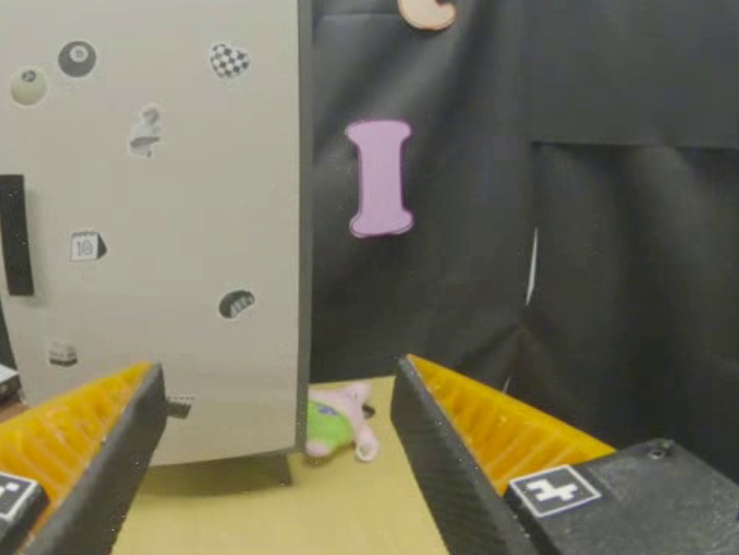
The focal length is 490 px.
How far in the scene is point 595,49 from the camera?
103.5 cm

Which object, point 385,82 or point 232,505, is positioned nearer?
point 232,505

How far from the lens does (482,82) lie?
4.191 feet

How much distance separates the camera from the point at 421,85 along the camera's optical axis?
1236 mm

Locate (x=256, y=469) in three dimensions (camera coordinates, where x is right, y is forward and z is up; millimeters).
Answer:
(-161, 730, -369)

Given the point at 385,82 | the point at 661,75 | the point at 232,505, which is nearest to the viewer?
the point at 232,505

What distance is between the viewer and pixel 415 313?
1466 millimetres

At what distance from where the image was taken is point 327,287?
1.355 m

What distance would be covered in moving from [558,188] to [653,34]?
0.570m

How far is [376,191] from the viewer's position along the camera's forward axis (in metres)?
1.297

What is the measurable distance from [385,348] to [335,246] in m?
0.400

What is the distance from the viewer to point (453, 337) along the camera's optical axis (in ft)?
4.970

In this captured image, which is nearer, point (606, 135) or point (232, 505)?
point (232, 505)

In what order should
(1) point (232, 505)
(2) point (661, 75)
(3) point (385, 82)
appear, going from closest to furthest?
1. (1) point (232, 505)
2. (2) point (661, 75)
3. (3) point (385, 82)

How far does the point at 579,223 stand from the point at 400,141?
56.3 cm

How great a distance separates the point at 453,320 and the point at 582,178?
61.0 cm

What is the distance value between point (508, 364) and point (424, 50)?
44.30 inches

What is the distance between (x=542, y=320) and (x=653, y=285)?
0.432 m

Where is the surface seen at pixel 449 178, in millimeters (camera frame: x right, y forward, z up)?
(235, 1371, 316)

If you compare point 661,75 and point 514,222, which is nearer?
point 661,75

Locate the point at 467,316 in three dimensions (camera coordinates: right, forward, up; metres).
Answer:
(0.303, 1.490, -0.144)

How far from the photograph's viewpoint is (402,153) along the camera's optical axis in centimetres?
129.5

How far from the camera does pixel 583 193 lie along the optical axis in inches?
47.74
